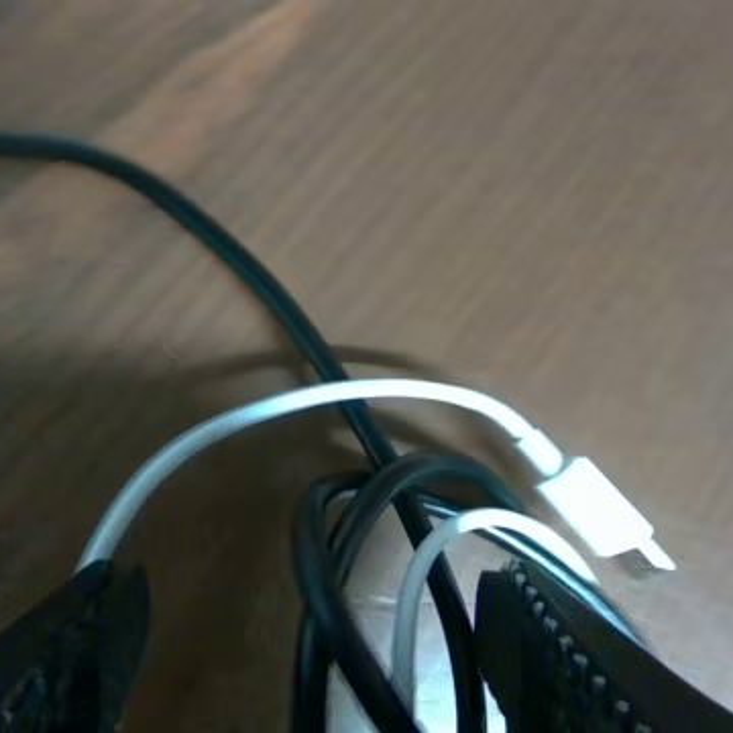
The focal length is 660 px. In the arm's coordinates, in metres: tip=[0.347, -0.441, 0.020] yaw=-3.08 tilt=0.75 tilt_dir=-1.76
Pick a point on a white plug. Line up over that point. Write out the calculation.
White plug: at (579, 489)
Where the gripper would land: (307, 601)
Offset right in the picture ≈ 0.058 m
Offset up in the picture ≈ 0.018 m
Picture right, in the arm's axes = (cos(yaw), sin(yaw)) = (cos(-3.08), sin(-3.08)) = (-0.998, -0.062)
Picture up, in the arm's axes = (-sin(yaw), cos(yaw)) = (0.062, -0.998)
Move = offset right * picture right + offset up * picture up = 0.058 * (-0.998, -0.062) + 0.018 * (0.062, -0.998) = (-0.057, -0.022) m
New position = tip + move = (0.347, -0.441) + (-0.057, -0.022) = (0.290, -0.463) m
Distance to move = sqrt((-0.057)^2 + (-0.022)^2) = 0.061 m
Lined up already (within 0.02 m)? 0.061 >= 0.02, so no
